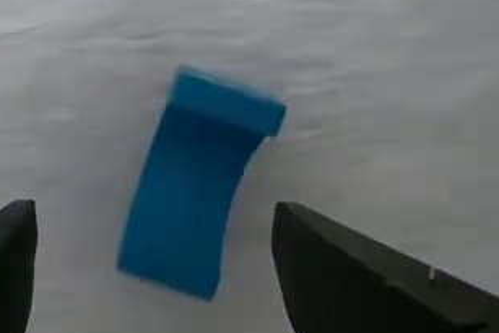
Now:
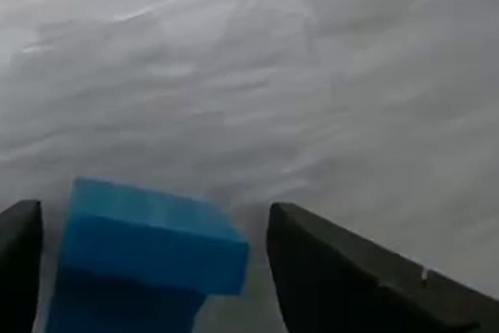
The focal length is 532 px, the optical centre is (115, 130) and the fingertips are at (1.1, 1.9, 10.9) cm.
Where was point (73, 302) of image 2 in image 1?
[170, 137]
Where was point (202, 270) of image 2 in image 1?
[254, 117]
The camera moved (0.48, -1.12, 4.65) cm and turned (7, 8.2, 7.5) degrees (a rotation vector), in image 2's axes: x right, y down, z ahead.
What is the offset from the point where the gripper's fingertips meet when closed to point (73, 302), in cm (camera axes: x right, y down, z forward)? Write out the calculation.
Match in image 1: (170, 137)
Lens distortion: small
Without the rotation = (170, 137) rotated by (-7, -8.2, -7.5) degrees = (99, 200)
Shift in y = 200 - 302 = -102 px
Pixels from centre = 200 - 130 = 70 px
Depth = (focal length × move down - pixels from centre × move ahead) / shift = (532 × (-1.12) - 70 × 4.65) / (-102) = (-595.84 - 325.5) / (-102) = -921.34 / (-102) = 9.0 cm
Right of the camera = (x - centre x) × depth / focal length = (73 - 115) × 9.0 / 532 = -0.7 cm
Down from the camera = (y - centre y) × depth / focal length = (302 - 130) × 9.0 / 532 = 2.9 cm
Offset = (right, down, depth) - fingertips = (-0.7, 2.9, 9.0) - (1.1, 1.9, 10.9) = (-1.8, 1.0, -1.9) cm
Would the fingertips close on that exact spot? yes
